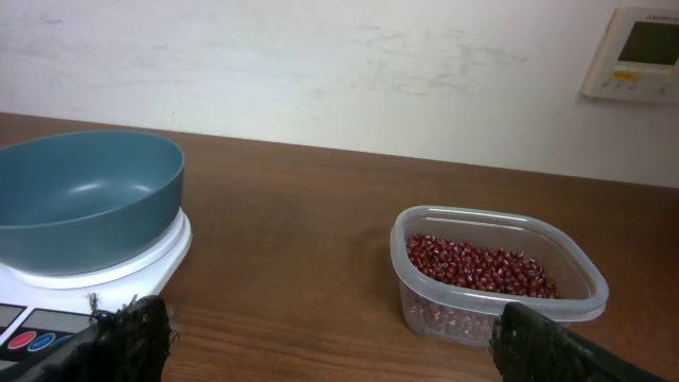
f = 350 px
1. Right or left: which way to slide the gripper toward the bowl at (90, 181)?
left
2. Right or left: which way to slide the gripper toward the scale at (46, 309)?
left
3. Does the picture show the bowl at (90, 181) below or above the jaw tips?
above
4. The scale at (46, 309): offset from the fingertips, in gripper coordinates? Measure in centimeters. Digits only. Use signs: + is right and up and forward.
[-22.2, -11.9, 12.5]
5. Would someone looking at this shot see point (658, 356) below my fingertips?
yes
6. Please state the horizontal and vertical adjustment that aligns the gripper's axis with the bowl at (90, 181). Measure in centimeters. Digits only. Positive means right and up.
[-25.7, -6.8]
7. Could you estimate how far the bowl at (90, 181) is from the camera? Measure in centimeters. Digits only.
35.5
